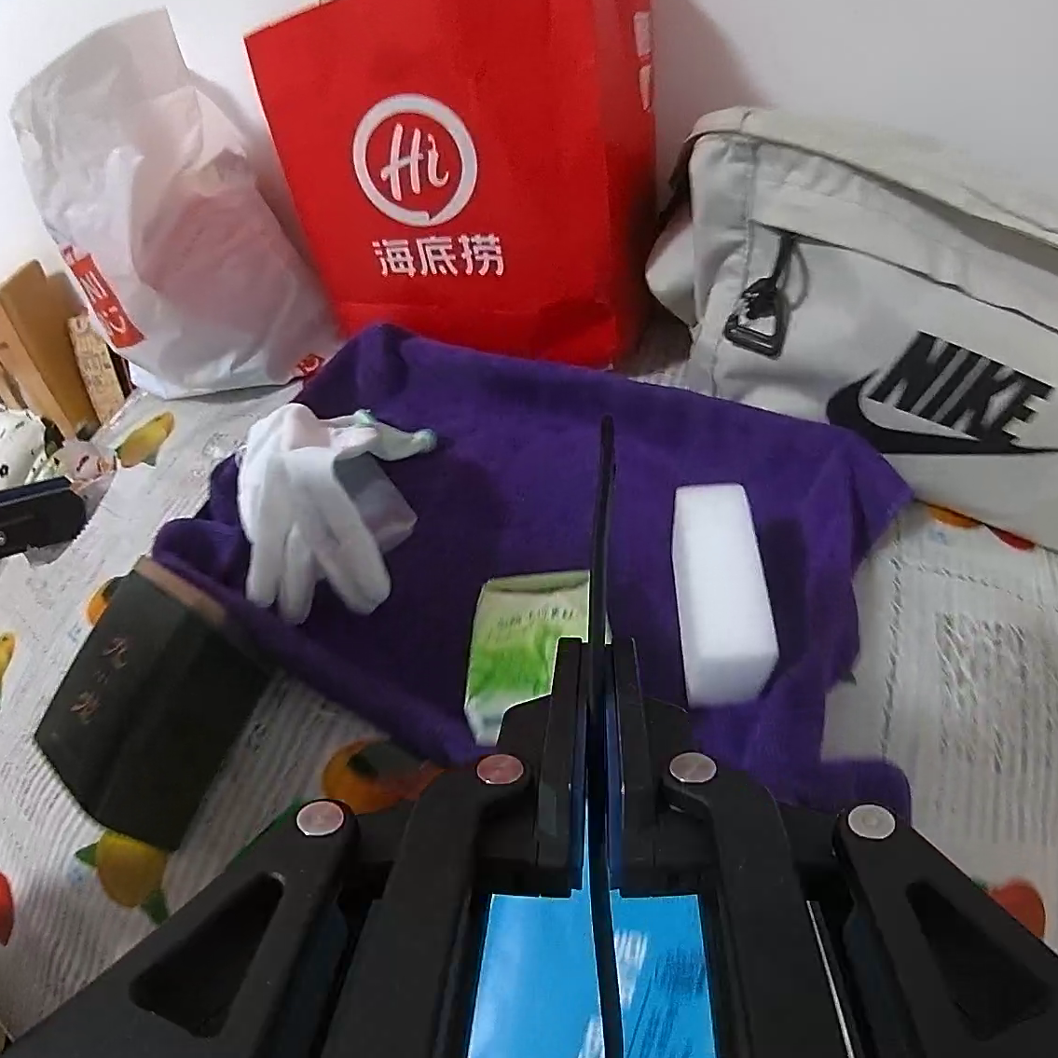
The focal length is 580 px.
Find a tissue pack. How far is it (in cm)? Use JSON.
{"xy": [524, 651], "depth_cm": 20.2}
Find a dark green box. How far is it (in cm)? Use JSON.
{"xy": [145, 715], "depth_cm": 17.2}
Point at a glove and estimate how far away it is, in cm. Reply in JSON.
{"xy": [305, 516], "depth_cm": 23.8}
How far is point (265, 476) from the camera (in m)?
0.258
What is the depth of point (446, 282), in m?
0.339
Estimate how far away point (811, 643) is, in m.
0.213
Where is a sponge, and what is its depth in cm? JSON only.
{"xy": [722, 591], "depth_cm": 20.6}
